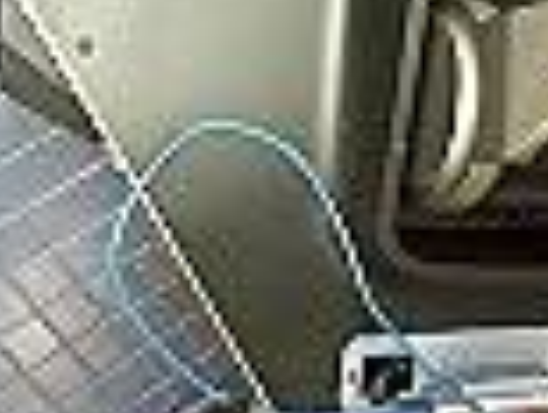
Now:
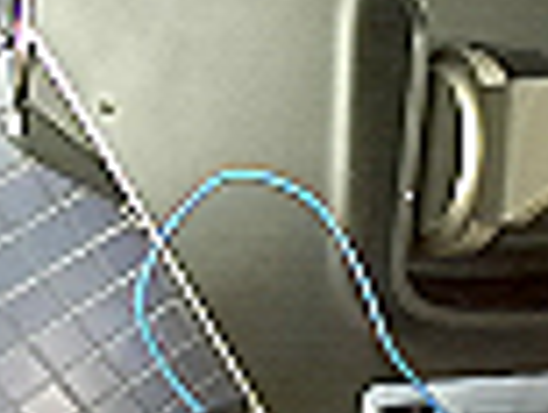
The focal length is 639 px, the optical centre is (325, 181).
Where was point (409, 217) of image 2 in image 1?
[400, 167]
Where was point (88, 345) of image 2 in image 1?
[69, 281]
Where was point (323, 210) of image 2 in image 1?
[304, 162]
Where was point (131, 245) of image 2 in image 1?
[114, 182]
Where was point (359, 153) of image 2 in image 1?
[349, 102]
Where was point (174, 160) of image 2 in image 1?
[155, 104]
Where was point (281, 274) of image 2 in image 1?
[264, 224]
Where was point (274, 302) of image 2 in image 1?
[256, 253]
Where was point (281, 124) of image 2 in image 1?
[268, 69]
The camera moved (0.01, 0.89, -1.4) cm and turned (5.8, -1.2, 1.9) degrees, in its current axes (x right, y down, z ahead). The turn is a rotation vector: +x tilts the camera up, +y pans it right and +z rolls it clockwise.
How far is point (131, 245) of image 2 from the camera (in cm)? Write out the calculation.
Match in image 1: (114, 182)
Lens distortion: small
Without the rotation = (114, 182) rotated by (-5.8, 1.2, -1.9) degrees = (129, 253)
Parallax in y = 253 − 245 = 8 px, too small to triangulate
Depth ≈ 67.8 cm
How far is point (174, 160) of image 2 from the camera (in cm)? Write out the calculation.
Match in image 1: (155, 104)
Lens distortion: small
Without the rotation = (155, 104) rotated by (-5.8, 1.2, -1.9) degrees = (169, 175)
Parallax in y = 175 − 160 = 15 px
Pixels from centre = 175 − 181 = -6 px
Depth = (focal length × move down − pixels from centre × move ahead) ÷ parallax = (639 × 0.89 − (-6) × (-1.4)) ÷ 15 = (568.71 − 8.4) ÷ 15 = 560.31 ÷ 15 = 37.4 cm
